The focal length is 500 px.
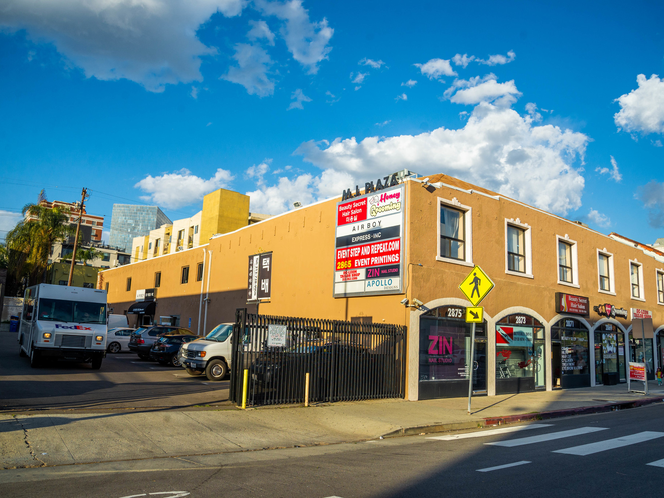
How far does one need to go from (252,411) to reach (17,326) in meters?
35.3

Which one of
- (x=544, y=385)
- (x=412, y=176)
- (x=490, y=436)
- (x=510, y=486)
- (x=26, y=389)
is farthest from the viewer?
(x=544, y=385)

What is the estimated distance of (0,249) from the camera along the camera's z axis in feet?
216

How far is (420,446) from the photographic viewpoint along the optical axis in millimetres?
9008

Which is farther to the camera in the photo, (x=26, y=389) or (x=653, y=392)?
(x=653, y=392)

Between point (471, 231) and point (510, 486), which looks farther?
point (471, 231)

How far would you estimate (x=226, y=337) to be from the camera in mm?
17071

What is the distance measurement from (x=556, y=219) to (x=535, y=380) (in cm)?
733

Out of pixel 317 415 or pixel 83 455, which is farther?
pixel 317 415

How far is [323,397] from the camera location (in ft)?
43.8

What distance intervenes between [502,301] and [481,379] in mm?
3073

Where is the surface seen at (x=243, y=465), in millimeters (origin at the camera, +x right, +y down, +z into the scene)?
(-1269, 3098, 7176)

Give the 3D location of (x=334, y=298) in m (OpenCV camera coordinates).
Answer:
(0.11, 1.85, 18.53)

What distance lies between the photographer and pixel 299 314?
68.0 ft

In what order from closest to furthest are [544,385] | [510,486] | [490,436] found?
[510,486] → [490,436] → [544,385]

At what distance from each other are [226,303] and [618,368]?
21.0 meters

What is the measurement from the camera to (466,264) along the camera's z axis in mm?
17664

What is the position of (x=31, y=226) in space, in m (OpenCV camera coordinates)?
(-27.61, -2.07, 46.45)

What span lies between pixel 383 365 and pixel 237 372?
4548mm

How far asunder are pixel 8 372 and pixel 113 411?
6.89 m

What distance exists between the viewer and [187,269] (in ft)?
113

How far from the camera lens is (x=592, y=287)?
79.1ft

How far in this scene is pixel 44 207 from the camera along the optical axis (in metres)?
48.4
